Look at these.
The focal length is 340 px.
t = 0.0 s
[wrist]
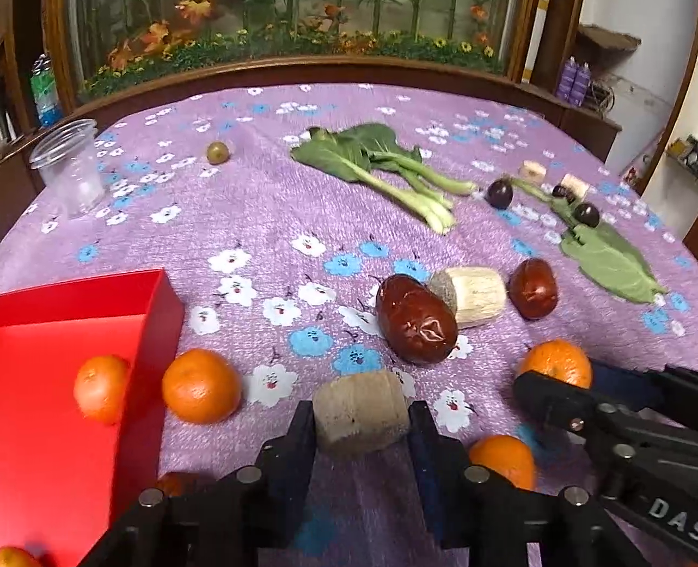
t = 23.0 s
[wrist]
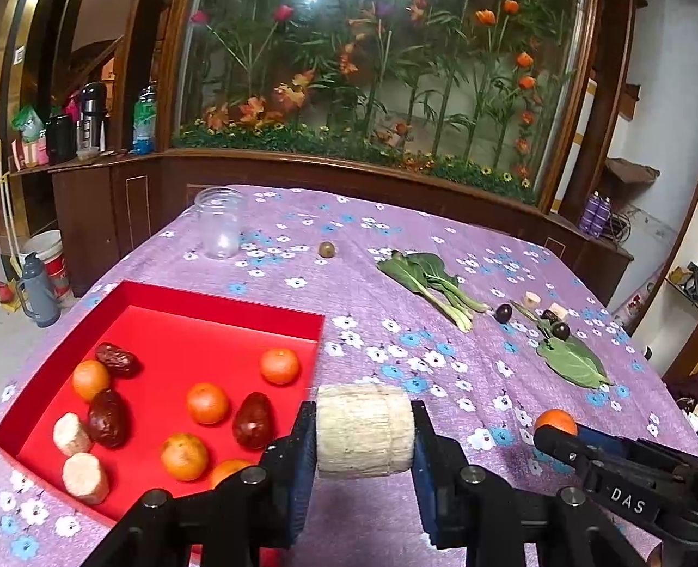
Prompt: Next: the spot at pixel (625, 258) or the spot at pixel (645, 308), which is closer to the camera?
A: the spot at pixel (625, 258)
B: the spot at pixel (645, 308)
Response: B

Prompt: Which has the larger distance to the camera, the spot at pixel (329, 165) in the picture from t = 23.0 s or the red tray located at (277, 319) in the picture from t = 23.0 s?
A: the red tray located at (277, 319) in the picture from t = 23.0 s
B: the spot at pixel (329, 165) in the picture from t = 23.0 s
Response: B

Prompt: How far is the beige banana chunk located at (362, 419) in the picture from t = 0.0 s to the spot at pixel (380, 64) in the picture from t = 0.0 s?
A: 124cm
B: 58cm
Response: A

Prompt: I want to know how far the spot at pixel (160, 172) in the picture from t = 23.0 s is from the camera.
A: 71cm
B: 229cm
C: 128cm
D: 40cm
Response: C

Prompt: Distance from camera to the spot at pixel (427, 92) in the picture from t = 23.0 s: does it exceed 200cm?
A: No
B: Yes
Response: A

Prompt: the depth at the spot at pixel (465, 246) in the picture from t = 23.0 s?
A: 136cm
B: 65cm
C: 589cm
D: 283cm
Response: B

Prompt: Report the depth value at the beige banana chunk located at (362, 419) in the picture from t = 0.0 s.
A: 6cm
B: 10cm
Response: B

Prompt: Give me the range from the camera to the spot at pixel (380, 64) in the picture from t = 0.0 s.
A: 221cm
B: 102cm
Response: B

